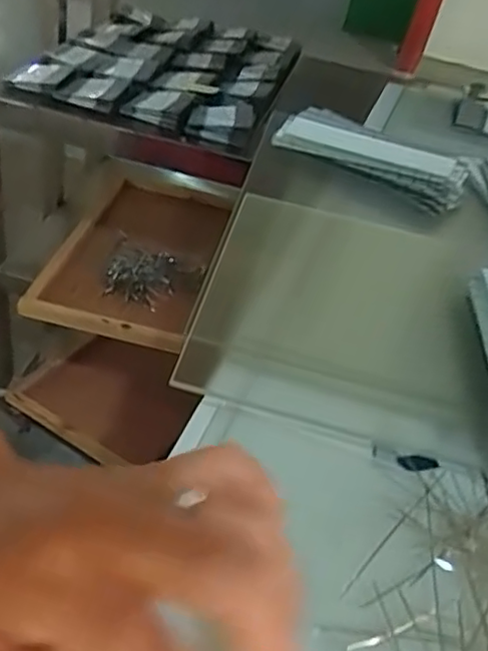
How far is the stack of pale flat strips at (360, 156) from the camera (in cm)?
47.3
